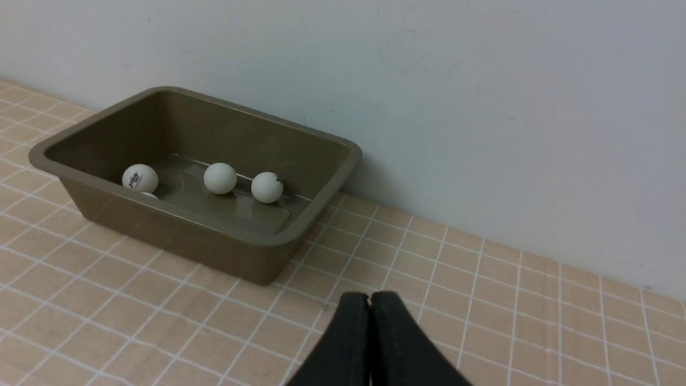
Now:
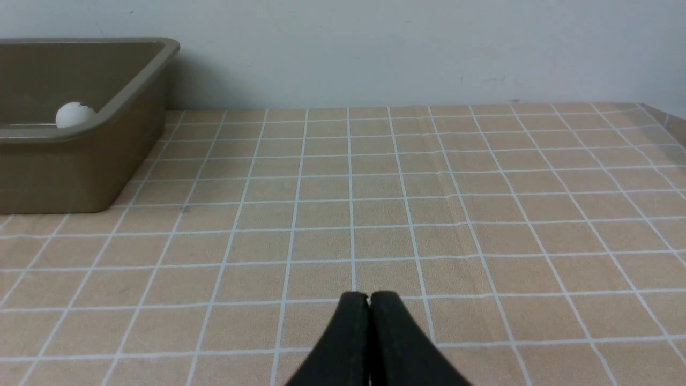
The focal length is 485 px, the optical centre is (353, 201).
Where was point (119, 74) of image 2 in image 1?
[306, 155]
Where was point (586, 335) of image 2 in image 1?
out of view
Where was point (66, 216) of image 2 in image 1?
[238, 280]
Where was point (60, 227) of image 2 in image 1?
[231, 290]
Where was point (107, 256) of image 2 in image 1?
[260, 334]
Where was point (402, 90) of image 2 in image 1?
[540, 240]
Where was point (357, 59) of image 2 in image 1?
[508, 203]
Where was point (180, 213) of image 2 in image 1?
[321, 310]
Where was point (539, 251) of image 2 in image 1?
out of view
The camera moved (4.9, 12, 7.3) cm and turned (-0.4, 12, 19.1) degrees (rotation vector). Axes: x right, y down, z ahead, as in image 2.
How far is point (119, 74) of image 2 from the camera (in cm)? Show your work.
In image 1: (306, 155)
Lens distortion: small
With the camera's turn undone = (306, 155) rotated by (0.4, -12, -19.1) degrees = (188, 186)
Parallax in y = 186 − 74 = 112 px
Pixels from centre = 186 − 201 = -15 px
Depth = (focal length × move down − pixels from centre × move ahead) / parallax = (485 × 12 − (-15) × 7.3) / 112 = (5820 − (-109.5)) / 112 = 5929.5 / 112 = 52.9 cm
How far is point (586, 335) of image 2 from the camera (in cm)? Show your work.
In image 1: out of view, so can't triangulate
Depth by eye ≈ 30.1 cm
